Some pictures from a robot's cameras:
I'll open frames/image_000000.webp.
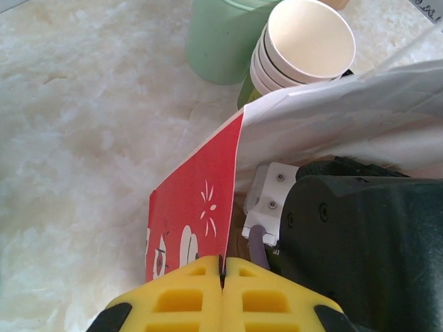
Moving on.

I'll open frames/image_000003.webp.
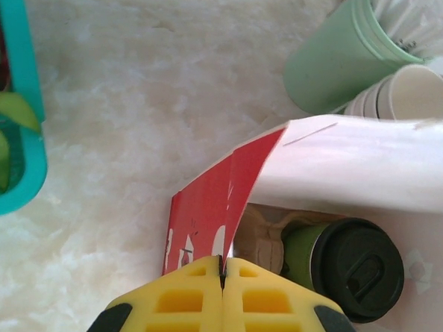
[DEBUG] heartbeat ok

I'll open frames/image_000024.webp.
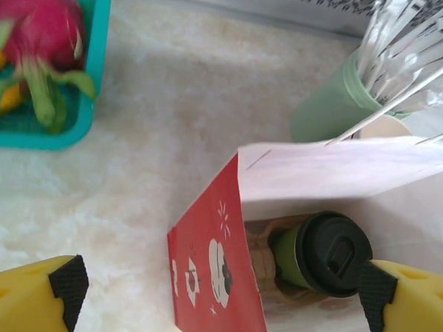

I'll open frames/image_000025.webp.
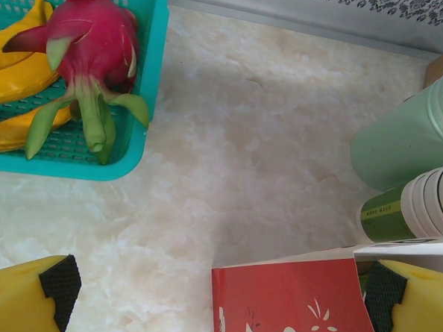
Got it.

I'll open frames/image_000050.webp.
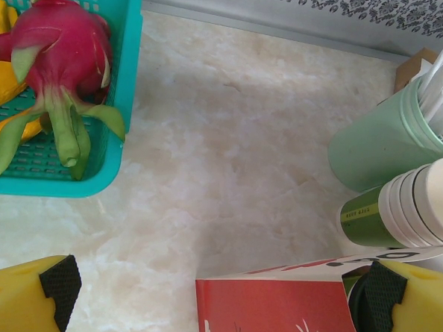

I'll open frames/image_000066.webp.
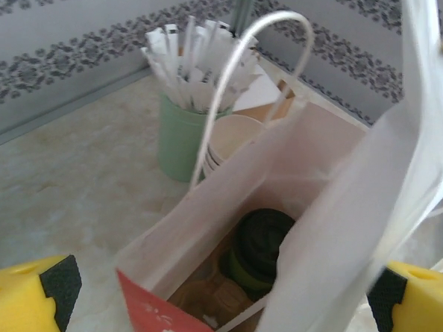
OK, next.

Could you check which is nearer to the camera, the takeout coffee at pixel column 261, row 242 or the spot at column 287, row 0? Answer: takeout coffee at pixel column 261, row 242
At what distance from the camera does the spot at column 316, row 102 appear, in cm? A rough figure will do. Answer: 70
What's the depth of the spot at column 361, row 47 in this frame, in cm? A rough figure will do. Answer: 68
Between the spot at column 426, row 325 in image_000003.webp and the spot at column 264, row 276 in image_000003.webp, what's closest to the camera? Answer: spot at column 264, row 276 in image_000003.webp
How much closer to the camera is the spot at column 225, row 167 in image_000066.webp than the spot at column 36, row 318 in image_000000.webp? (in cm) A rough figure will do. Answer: 9
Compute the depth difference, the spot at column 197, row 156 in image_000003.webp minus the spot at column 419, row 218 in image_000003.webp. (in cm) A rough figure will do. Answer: 11
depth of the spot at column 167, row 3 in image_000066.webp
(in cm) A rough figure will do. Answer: 62
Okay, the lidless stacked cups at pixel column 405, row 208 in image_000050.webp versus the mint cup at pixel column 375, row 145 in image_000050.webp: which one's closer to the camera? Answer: lidless stacked cups
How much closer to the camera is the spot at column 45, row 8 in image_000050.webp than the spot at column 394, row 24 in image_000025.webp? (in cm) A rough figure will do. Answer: 25
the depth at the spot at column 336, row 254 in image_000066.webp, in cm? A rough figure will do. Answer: 9
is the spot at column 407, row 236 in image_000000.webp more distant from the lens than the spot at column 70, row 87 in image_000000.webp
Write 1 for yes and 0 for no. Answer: 0
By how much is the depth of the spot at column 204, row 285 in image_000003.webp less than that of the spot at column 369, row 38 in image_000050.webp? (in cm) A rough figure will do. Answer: 49
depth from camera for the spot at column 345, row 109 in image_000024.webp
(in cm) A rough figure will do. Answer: 38
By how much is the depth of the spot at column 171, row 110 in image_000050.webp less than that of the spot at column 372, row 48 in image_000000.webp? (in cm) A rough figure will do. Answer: 10
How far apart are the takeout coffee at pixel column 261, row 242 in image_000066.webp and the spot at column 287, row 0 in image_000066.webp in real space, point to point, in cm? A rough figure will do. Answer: 66
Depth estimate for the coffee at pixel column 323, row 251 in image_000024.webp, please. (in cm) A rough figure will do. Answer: 29
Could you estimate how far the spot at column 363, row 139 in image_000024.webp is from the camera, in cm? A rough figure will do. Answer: 17
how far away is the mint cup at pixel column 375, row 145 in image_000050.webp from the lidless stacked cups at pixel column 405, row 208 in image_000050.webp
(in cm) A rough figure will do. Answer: 10
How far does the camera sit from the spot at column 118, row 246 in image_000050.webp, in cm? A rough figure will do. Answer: 33
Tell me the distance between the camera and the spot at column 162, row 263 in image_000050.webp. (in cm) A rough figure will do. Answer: 34
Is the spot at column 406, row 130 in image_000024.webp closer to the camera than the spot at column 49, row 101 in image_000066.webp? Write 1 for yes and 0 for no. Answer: 1
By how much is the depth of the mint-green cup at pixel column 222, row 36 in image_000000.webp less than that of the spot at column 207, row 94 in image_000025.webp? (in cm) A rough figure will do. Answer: 9
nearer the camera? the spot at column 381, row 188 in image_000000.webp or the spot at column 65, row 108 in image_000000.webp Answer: spot at column 381, row 188 in image_000000.webp
